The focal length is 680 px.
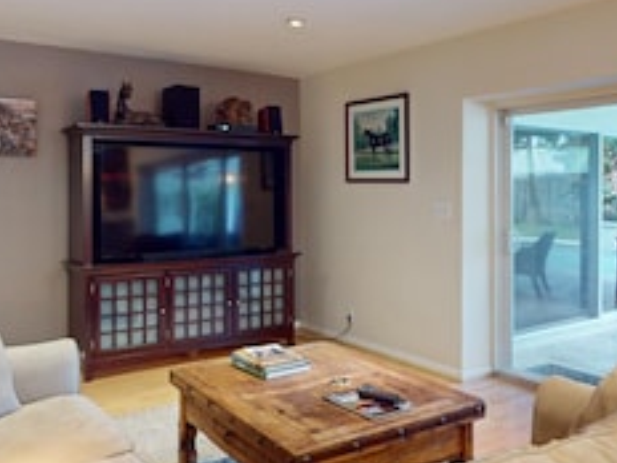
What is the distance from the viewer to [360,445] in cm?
227

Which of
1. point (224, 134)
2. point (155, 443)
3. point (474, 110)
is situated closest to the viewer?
point (155, 443)

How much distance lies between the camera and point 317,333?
19.2 ft

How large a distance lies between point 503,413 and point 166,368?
234cm

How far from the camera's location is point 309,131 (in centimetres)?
585

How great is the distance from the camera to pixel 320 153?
5738 mm

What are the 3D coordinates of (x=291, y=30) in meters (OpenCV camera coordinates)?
(-0.09, -1.28, 4.20)

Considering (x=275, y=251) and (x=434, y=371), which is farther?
(x=275, y=251)

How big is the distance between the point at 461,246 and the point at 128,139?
7.90ft

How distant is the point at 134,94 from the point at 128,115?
32 cm

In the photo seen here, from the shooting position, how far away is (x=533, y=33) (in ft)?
12.3

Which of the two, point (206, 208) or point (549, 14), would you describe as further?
point (206, 208)

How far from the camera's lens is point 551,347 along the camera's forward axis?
443cm

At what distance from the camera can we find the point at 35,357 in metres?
2.86

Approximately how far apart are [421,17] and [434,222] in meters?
1.42

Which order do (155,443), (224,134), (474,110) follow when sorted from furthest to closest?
1. (224,134)
2. (474,110)
3. (155,443)

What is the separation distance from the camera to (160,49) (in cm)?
486

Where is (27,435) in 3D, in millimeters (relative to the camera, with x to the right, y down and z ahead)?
(-894, 648, 2313)

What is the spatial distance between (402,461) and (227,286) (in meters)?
2.94

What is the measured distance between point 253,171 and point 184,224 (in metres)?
0.70

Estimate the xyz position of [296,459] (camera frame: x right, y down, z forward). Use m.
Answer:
(-0.03, 0.69, 2.15)

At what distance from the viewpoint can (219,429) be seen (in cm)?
269

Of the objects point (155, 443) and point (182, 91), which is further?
point (182, 91)
